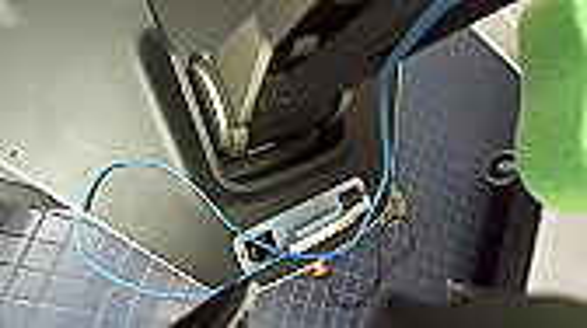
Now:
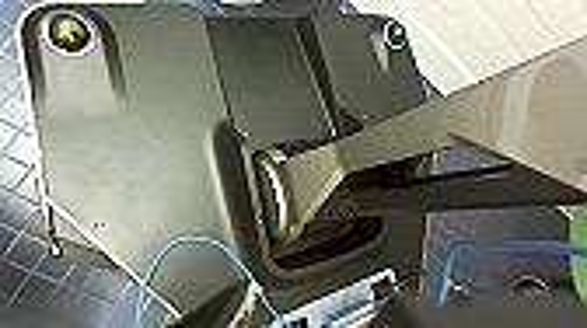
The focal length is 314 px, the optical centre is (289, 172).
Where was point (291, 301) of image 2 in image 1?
[253, 218]
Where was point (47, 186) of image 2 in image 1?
out of view
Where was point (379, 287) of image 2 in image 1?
[346, 197]
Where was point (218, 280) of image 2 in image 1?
[167, 202]
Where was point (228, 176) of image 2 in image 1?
[163, 91]
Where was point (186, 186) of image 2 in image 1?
[115, 105]
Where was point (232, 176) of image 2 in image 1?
[166, 89]
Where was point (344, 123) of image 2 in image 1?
hidden
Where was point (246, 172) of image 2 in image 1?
[179, 81]
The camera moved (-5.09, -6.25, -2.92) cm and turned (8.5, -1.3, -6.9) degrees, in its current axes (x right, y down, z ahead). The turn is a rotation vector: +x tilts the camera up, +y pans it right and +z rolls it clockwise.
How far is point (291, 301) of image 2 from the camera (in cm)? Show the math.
In image 1: (253, 218)
Lens distortion: small
Corrected for the turn = (253, 218) rotated by (-8.5, 1.3, 6.9) degrees = (251, 262)
Shift in x = 251 - 291 = -40 px
Pixels from centre = 251 - 289 = -38 px
Depth = (focal length * move right - pixels from centre * move ahead) / shift = (314 * (-5.09) - (-38) * (-2.92)) / (-40) = (-1598.26 - 110.96) / (-40) = -1709.22 / (-40) = 42.7 cm
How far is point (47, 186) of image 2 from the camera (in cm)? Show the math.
In image 1: out of view, so can't triangulate
Estimated depth ~ 33.6 cm
